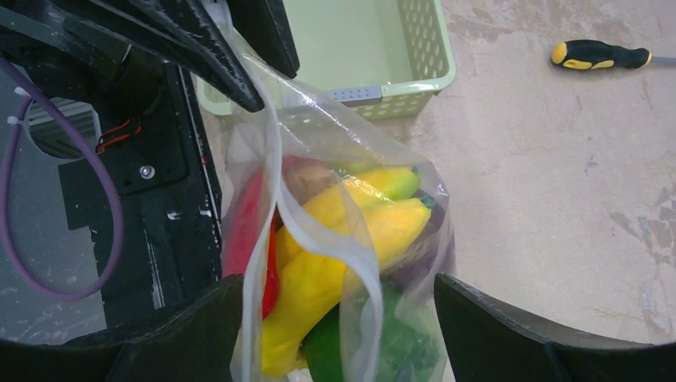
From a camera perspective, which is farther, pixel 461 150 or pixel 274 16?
pixel 461 150

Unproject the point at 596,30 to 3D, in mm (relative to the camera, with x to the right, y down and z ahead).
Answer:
(292, -191, 395)

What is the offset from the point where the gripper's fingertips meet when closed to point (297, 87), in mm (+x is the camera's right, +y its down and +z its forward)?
(-19, -84, 10)

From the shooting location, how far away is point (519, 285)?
1.079 feet

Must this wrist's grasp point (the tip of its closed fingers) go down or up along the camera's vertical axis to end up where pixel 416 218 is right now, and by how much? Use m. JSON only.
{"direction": "up", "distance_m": 0.025}

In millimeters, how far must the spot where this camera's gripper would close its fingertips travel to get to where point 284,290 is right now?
37

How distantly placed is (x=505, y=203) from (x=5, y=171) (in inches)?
19.16

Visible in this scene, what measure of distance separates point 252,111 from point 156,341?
0.296 feet

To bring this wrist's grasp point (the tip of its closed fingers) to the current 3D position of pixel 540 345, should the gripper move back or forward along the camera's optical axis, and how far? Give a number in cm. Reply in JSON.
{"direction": "back", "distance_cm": 7.9}

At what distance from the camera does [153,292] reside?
311mm

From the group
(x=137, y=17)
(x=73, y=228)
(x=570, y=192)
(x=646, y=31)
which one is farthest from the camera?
(x=646, y=31)

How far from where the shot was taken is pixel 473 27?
390 millimetres

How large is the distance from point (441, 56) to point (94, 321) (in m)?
0.383

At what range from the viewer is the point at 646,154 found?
1.192ft

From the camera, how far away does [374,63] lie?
1.227ft

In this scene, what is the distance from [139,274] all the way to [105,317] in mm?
45

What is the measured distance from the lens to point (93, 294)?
30.7cm

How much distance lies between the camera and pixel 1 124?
0.339 m

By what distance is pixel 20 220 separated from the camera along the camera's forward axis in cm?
32.0

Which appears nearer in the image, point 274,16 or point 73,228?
point 274,16

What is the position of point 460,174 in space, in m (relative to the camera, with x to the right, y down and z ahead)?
(0.118, -0.021, 0.351)

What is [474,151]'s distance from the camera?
0.357 m

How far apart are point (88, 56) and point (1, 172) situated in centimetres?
19.2

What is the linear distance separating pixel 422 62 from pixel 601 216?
0.784 feet

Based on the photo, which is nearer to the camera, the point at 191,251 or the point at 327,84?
the point at 191,251

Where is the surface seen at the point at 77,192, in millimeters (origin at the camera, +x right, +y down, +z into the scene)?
(-254, -2, 326)

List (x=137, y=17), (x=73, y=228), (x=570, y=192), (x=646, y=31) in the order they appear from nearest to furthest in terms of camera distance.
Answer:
(x=137, y=17) → (x=73, y=228) → (x=570, y=192) → (x=646, y=31)
